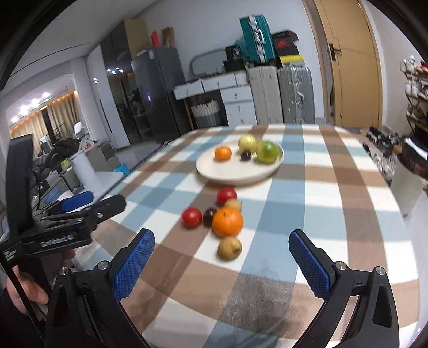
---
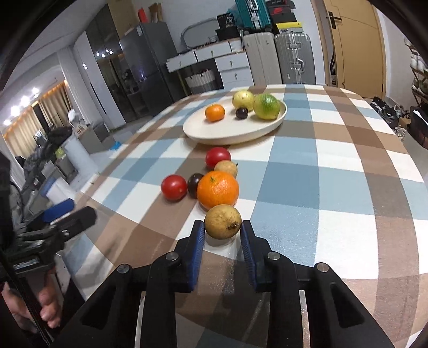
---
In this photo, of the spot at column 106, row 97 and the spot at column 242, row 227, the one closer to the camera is the spot at column 242, row 227.
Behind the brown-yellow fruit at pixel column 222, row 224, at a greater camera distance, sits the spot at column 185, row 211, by 2.6 in.
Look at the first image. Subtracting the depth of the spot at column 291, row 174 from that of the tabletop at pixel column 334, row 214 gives -4.1 in.
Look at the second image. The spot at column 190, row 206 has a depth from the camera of 7.4 in.
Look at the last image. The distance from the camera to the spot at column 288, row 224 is 5.5 in.
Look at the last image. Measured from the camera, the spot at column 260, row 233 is 5.6 in away.
